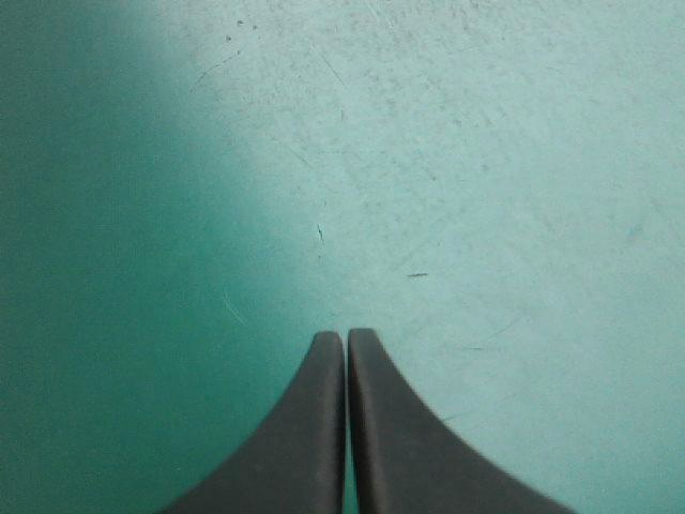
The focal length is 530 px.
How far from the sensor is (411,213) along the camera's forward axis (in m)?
0.255

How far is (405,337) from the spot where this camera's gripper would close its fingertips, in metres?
0.116

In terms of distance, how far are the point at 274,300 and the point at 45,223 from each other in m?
0.130

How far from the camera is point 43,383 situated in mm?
241

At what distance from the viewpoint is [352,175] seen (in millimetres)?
267

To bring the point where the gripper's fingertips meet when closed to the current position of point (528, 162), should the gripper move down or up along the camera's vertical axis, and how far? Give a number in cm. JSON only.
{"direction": "up", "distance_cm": 6.5}

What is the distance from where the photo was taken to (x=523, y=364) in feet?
0.728

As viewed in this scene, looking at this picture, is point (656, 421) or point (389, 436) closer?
point (389, 436)

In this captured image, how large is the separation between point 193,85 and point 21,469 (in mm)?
206

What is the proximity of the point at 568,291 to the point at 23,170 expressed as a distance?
11.15 inches

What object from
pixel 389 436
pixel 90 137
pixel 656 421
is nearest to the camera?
pixel 389 436

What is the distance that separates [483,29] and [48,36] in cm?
26.0

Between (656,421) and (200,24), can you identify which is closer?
(656,421)

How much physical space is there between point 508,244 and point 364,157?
8.3 cm

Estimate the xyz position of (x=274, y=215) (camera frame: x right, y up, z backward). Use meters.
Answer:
(-0.032, 0.007, -0.263)

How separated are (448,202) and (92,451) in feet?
0.632

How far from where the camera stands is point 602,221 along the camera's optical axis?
24.3cm

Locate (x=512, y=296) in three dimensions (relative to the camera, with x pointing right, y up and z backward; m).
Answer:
(0.076, -0.029, -0.234)

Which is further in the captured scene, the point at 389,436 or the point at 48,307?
the point at 48,307

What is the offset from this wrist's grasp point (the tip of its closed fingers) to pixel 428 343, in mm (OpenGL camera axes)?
(38, -17, -110)

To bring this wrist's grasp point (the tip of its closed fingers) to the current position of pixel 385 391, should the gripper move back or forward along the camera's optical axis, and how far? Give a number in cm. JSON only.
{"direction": "back", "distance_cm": 3.2}

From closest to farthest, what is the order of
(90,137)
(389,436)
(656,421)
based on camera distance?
(389,436) < (656,421) < (90,137)

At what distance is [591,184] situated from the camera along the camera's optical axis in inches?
9.86

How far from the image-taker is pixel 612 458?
0.205 m

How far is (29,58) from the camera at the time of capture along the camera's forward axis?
1.059 feet

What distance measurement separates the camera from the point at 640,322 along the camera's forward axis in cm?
22.3

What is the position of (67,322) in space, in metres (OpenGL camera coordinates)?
(-0.127, -0.044, -0.252)
